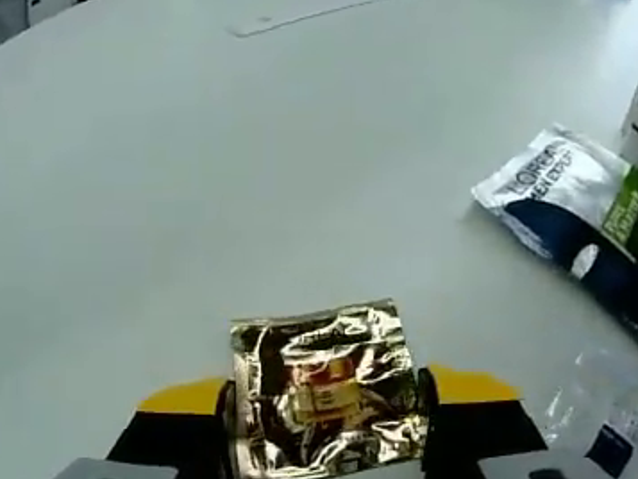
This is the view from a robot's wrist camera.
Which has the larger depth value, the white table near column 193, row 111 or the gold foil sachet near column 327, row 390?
white table
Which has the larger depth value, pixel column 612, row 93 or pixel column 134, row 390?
pixel column 612, row 93
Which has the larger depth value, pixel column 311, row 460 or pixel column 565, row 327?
pixel column 565, row 327
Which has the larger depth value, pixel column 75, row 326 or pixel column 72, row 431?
pixel column 75, row 326
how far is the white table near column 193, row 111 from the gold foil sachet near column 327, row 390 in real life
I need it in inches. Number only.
8.1
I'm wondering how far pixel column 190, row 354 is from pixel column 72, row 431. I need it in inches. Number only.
2.5
